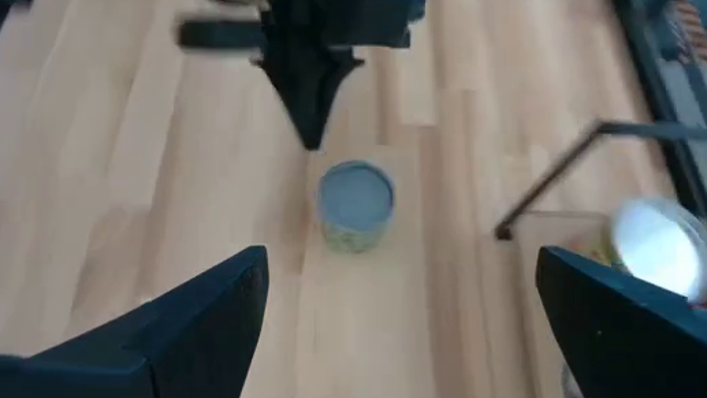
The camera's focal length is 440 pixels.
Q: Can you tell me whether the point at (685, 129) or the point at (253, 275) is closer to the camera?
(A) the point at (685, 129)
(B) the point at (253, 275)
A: B
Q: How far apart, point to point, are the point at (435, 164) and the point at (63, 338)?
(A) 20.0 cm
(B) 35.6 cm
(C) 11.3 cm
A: B
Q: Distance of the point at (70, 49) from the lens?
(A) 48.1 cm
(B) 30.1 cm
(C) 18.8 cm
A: A
